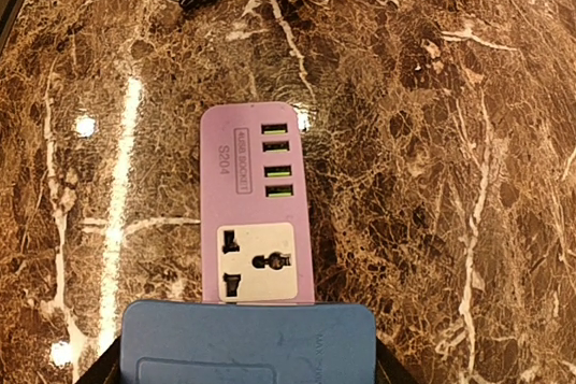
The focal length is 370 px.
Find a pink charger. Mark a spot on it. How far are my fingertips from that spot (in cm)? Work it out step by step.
Where the fingertips would meet: pixel (247, 355), depth ≈ 9.4 cm
Pink charger: pixel (254, 203), depth ≈ 16.6 cm
Forward = object depth - fingertip depth = 16.6 - 9.4 = 7.2 cm
Right of the fingertips ≈ 0.3 cm
Down from the fingertips ≈ -3.6 cm
Distance = √(forward² + right² + down²) = √(7.2² + 0.3² + (-3.6)²) = 8.1 cm
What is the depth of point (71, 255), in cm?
19.1
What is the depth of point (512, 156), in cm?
19.8
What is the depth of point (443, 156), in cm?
20.1
